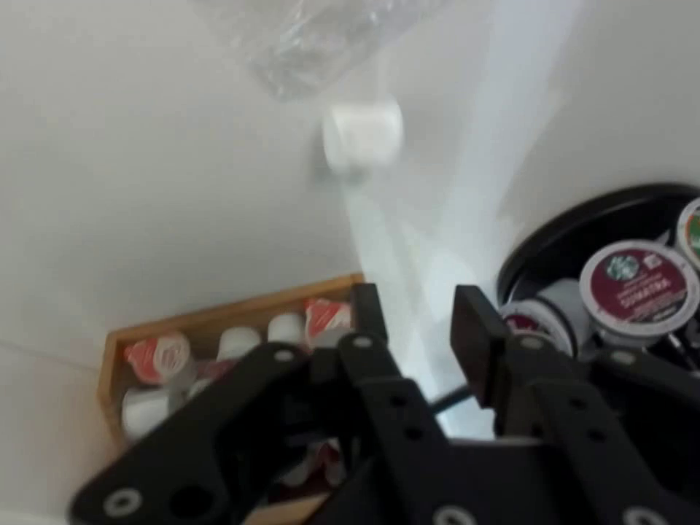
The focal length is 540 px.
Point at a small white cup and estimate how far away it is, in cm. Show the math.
Pixel: (365, 136)
Edges: (322, 140), (403, 133)
Size in pixels = √((403 − 322)² + (140 − 133)²) = 81 px
Actual size ≈ 4.0 cm
Depth = focal length × actual size ÷ size in pixels = 540 × 4.0 ÷ 81 = 26.7 cm
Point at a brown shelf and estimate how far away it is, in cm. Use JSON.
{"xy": [241, 308], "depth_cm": 33.4}
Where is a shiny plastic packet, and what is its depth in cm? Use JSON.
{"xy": [319, 44], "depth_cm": 22.3}
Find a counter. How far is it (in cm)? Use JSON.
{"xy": [31, 183], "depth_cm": 25.5}
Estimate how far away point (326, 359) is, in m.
0.13
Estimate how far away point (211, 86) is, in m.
0.23
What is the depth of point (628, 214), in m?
0.31
